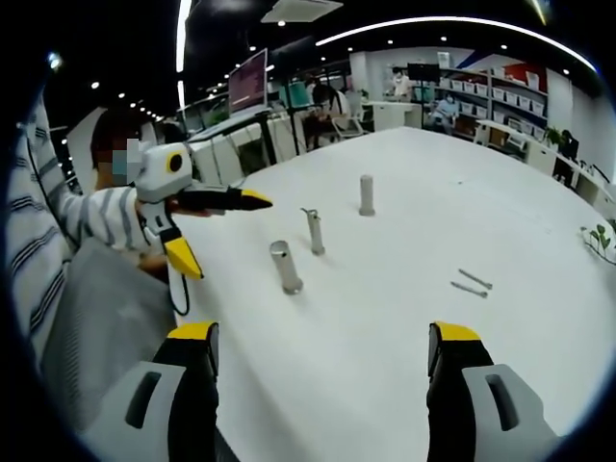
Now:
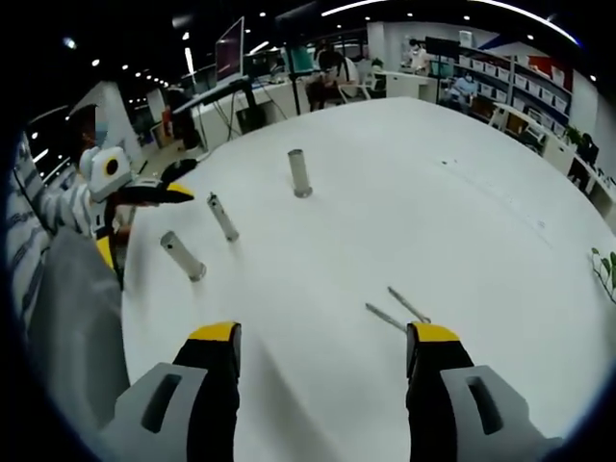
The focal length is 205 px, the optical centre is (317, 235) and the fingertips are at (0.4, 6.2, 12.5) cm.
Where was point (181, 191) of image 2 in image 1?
[257, 196]
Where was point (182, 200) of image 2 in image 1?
[257, 207]
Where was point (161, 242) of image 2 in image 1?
[269, 250]
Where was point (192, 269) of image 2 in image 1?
[293, 280]
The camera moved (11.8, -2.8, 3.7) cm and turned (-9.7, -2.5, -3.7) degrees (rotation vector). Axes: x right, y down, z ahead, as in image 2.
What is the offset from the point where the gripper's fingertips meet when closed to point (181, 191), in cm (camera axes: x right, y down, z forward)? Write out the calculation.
In image 1: (257, 196)
Lens distortion: too large to triangulate
Depth ~ 24.7 cm
Right of the camera ~ -19.9 cm
Down from the camera ~ -6.5 cm
Offset = (right, down, depth) - fingertips = (-19.9, -6.5, 24.7) - (0.4, 6.2, 12.5) = (-20.3, -12.7, 12.2) cm
Between the fingers? no
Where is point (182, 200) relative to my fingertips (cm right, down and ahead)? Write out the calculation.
In image 1: (257, 207)
Lens distortion: too large to triangulate
Depth ~ 25.0 cm
Right of the camera ~ -19.8 cm
Down from the camera ~ -5.1 cm
Offset = (right, down, depth) - fingertips = (-19.8, -5.1, 25.0) - (0.4, 6.2, 12.5) = (-20.2, -11.3, 12.5) cm
Between the fingers? no
